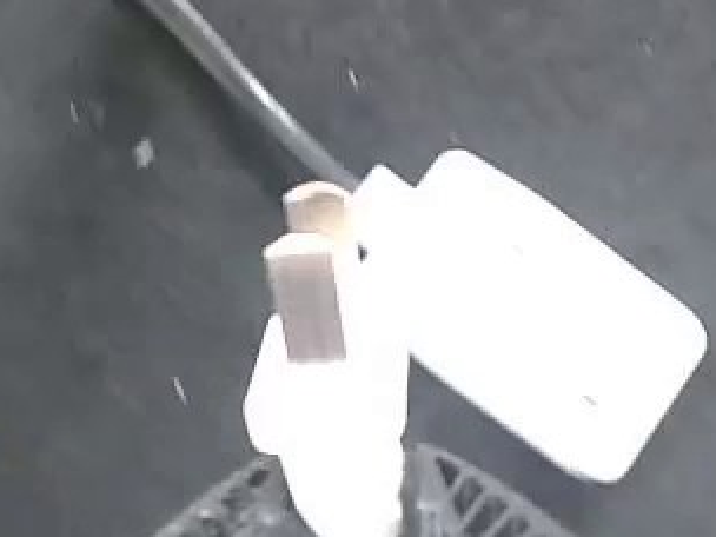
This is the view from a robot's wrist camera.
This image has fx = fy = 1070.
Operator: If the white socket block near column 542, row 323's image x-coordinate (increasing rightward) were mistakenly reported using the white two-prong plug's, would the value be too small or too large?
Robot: Too small
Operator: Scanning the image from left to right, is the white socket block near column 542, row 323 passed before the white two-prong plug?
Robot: No
